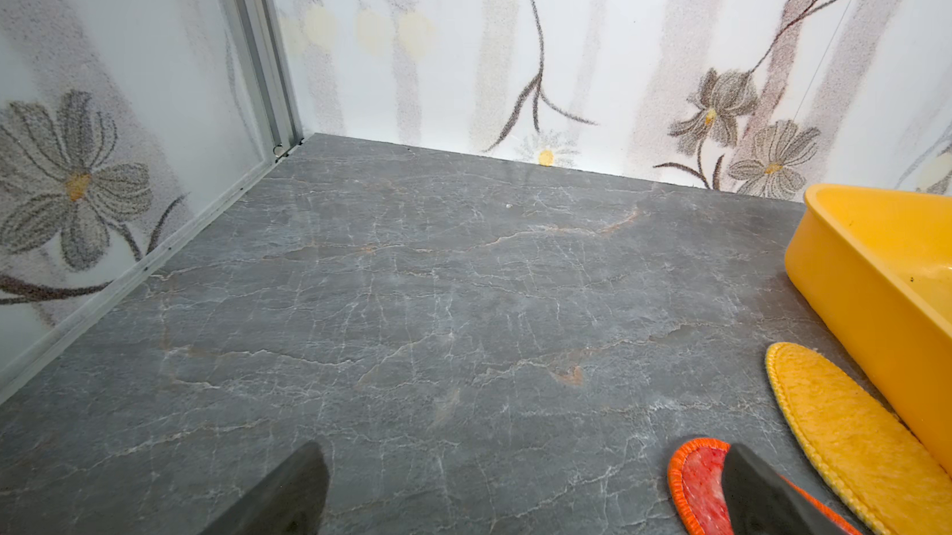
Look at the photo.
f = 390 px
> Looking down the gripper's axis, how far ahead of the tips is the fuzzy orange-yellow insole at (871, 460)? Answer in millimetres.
74 mm
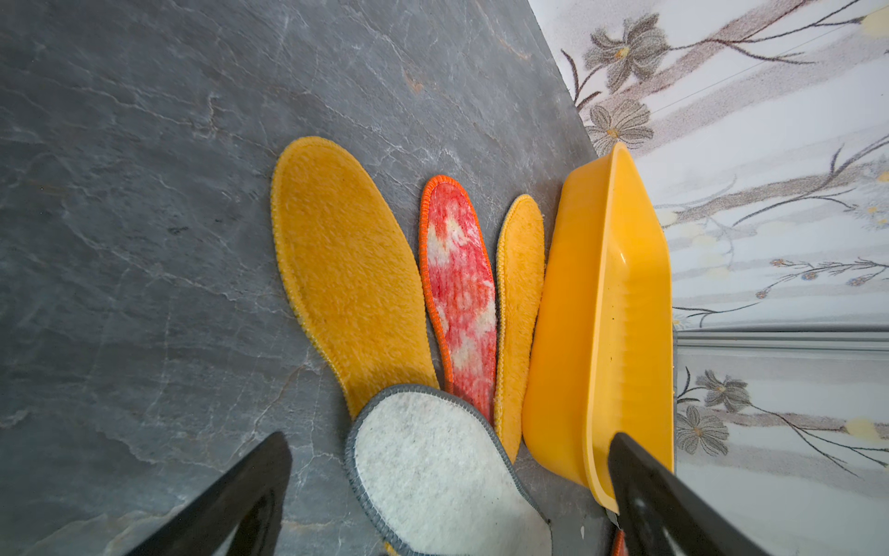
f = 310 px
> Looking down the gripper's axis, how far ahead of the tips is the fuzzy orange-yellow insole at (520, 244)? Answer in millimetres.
218 mm
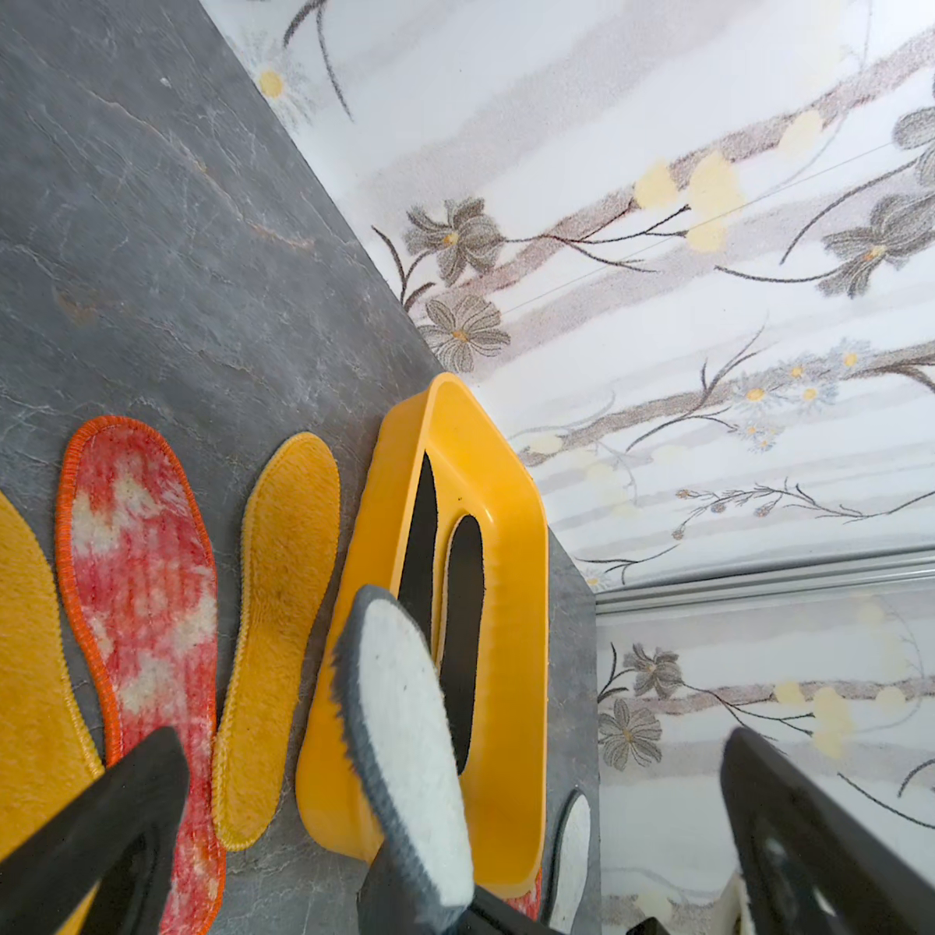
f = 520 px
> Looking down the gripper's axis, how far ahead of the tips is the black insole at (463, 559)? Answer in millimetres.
367 mm
